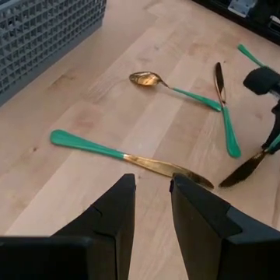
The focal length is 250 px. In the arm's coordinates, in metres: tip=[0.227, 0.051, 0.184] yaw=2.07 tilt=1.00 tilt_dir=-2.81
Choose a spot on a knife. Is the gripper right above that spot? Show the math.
Knife: pixel (247, 168)
Going straight down, the gripper lands at: (98, 265)
Gap right in the image ≈ 0.209 m
Gap up in the image ≈ 0.138 m
Image right, in the arm's axes = (cos(yaw), sin(yaw)) = (cos(2.07), sin(2.07)) = (-0.479, 0.878)
Image up, in the arm's axes = (-sin(yaw), cos(yaw)) = (-0.878, -0.479)
Move = gap right · image right + gap up · image up = 0.209 · (-0.479, 0.878) + 0.138 · (-0.878, -0.479) = (-0.221, 0.117) m
Target = tip + move = (0.227, 0.051) + (-0.221, 0.117) = (0.006, 0.168) m
Length of the move = √((-0.221)² + 0.117²) = 0.250 m
Lined up (within 0.02 m)? 0.250 ≥ 0.02, so no
